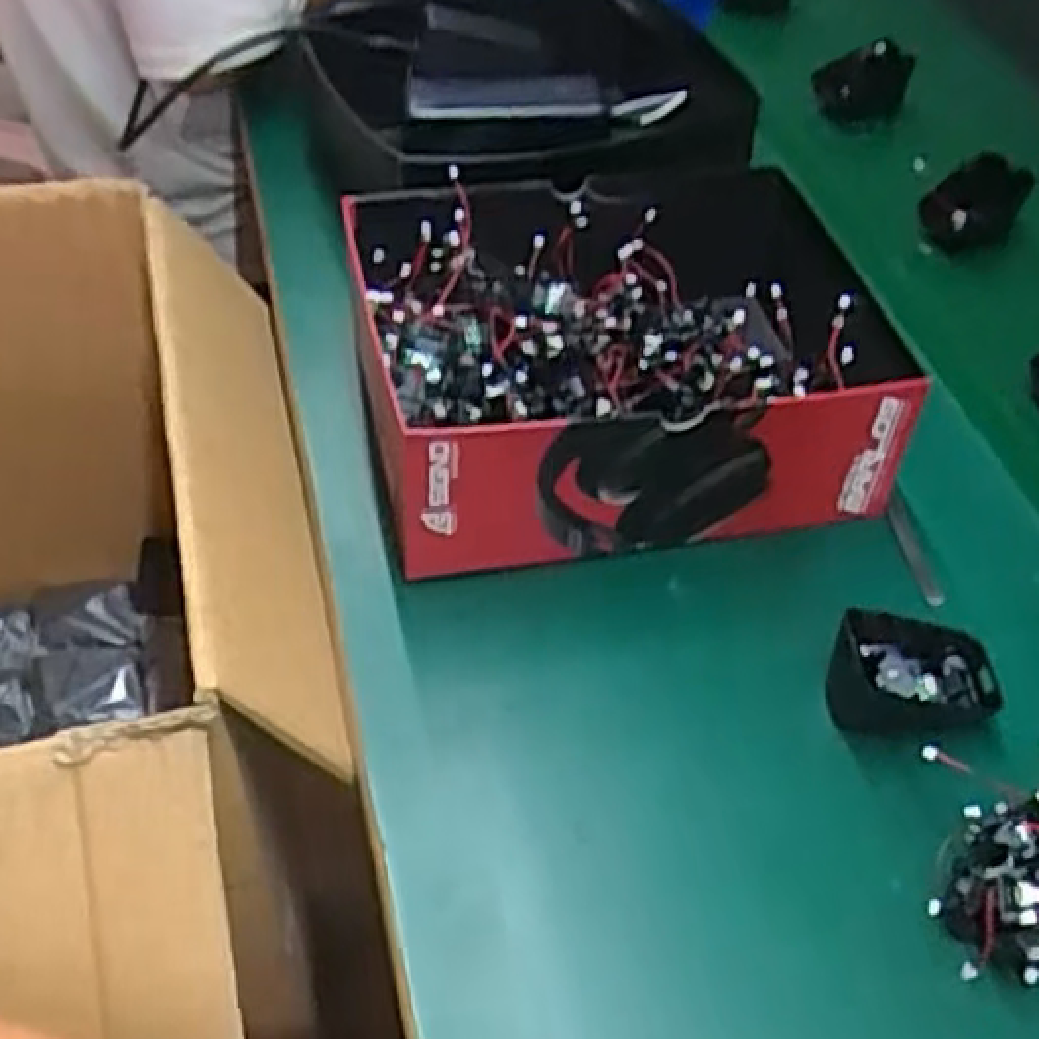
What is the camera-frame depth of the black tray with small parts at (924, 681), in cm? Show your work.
Edges: (824, 683), (1000, 684)
Actual span across the view: about 7.4 cm
Span in the image = sqrt((1000 - 824)^2 + (684 - 683)^2) = 176 px
Focal length: about 1240 px
Depth = focal length * actual span / span in the image = 1240 * 7.4 / 176 = 52.1 cm
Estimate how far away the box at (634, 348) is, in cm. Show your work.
Edges: (373, 440), (925, 373)
Actual span across the view: about 27.9 cm
Span in the image = sqrt((925 - 373)^2 + (440 - 373)^2) = 556 px
Depth = focal length * actual span / span in the image = 1240 * 27.9 / 556 = 62.2 cm
